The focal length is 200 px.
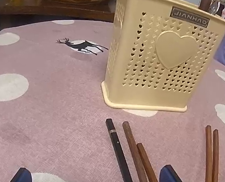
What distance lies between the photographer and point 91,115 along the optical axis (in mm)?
247

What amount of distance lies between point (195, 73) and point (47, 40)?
31.7 centimetres

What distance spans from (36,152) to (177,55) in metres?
0.20

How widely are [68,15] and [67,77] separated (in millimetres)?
524

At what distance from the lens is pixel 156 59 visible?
0.23 metres

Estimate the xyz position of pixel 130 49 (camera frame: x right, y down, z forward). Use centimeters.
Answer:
(2.1, -4.7, 22.2)

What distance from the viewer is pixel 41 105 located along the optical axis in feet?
0.80

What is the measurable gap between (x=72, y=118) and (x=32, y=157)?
0.07m

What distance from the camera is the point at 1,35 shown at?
40.7 centimetres

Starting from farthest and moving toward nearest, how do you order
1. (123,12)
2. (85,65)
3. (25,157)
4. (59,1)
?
(59,1) > (85,65) > (123,12) > (25,157)

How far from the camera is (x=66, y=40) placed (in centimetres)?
43.4

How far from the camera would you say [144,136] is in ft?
0.77

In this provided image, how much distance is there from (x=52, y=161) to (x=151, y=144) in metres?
0.12

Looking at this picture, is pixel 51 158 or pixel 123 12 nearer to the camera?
pixel 51 158

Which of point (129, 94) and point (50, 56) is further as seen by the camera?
point (50, 56)

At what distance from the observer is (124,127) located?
9.36 inches

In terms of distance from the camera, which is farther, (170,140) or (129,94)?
(129,94)

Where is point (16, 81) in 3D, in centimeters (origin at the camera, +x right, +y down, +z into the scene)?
(-14.4, -1.7, 27.4)

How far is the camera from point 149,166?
195 millimetres

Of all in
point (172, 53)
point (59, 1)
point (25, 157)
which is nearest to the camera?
point (25, 157)

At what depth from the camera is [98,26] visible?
1.836 feet

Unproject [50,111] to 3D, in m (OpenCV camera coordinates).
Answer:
(-0.077, 0.025, 0.238)

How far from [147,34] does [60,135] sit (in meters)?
0.15
